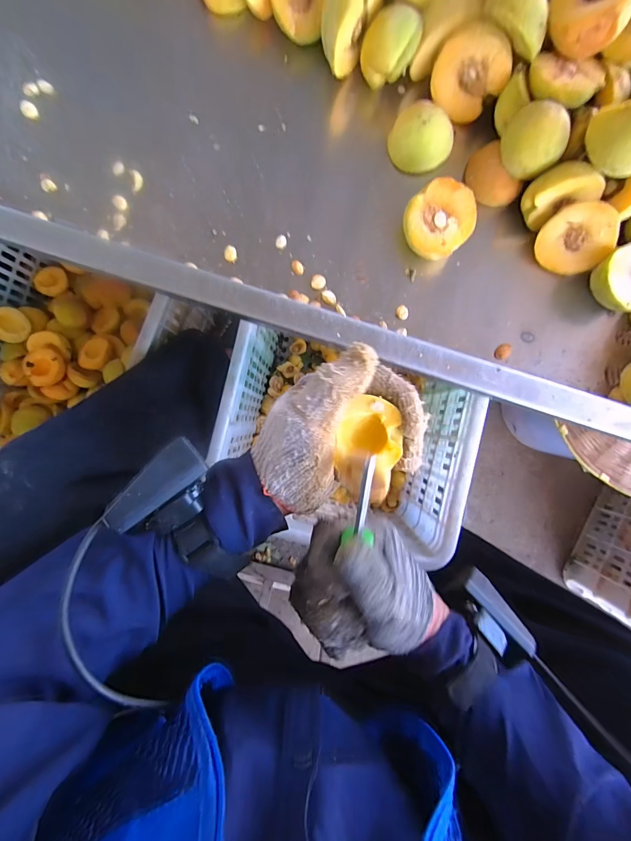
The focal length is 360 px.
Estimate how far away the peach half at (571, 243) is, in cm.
33.7
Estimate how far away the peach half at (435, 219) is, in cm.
34.0
